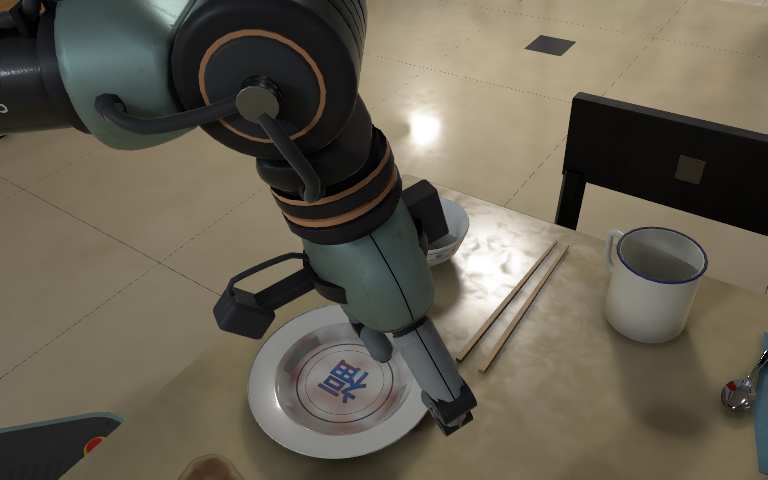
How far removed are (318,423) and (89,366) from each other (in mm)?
1311

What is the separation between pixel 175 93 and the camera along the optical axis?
0.24 meters

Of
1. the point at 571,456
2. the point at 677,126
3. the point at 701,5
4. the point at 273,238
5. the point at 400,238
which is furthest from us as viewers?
the point at 701,5

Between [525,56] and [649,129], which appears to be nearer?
[649,129]

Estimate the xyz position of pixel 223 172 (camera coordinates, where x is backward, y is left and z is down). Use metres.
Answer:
(-2.410, 0.611, -0.257)

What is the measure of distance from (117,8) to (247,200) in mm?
2068

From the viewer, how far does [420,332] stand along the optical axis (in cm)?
32.0

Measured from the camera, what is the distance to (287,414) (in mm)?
632

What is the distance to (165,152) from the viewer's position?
2550 mm

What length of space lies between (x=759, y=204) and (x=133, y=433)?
30.91 inches

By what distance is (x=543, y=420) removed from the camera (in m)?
0.63

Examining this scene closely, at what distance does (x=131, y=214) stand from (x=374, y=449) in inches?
74.49

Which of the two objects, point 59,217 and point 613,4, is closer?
point 59,217

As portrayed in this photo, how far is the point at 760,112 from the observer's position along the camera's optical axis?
2496 mm

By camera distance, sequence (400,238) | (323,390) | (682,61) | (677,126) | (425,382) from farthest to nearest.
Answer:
(682,61) → (677,126) → (323,390) → (425,382) → (400,238)

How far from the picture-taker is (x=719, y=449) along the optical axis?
0.59 metres

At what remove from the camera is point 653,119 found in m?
0.82

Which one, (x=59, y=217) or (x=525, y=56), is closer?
(x=59, y=217)

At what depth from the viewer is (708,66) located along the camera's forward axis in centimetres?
282.3

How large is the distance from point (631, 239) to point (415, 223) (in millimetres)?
446

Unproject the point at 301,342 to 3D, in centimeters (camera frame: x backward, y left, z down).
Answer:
(-70.5, 9.2, 11.4)

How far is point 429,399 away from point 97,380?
1580 millimetres

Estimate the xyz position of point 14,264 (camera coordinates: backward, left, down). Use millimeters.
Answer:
(-2066, 1206, 80)
